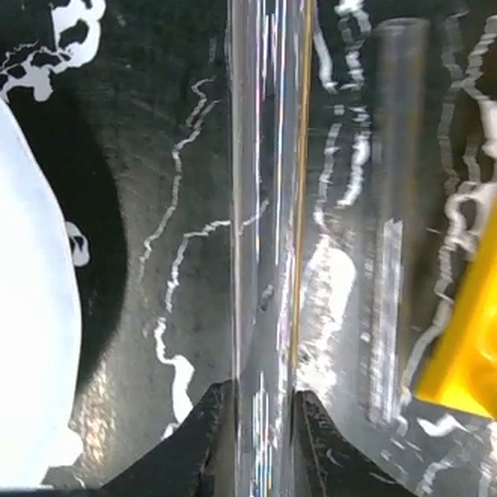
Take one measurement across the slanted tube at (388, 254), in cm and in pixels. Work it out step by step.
Physical span ≈ 15.3 cm
Edge pixels: (378, 425), (403, 19)
Span in pixels = √((403 - 378)² + (425 - 19)²) = 407 px
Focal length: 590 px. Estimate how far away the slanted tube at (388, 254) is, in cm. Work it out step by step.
Distance from the camera = focal length · physical span / span in pixels = 590 · 15.3 / 407 = 22.2 cm
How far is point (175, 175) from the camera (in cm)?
20.8
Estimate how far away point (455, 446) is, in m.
0.252
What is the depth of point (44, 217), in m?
0.167
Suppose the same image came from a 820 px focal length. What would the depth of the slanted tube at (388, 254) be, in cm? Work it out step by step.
Distance from the camera = focal length · physical span / span in pixels = 820 · 15.3 / 407 = 30.8 cm
